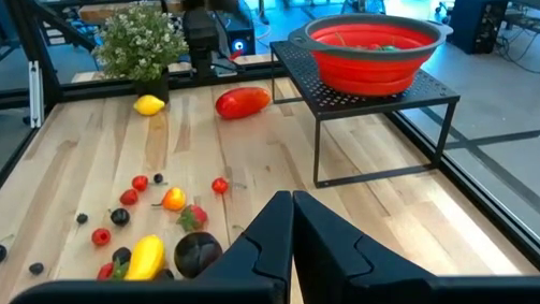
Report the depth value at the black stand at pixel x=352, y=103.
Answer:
490 mm
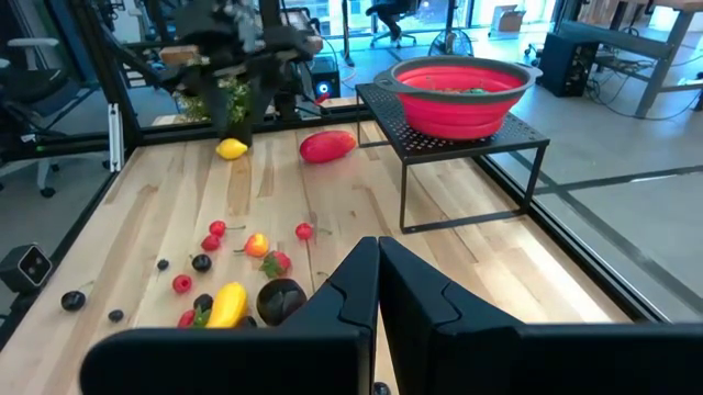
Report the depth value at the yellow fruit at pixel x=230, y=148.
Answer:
749 mm
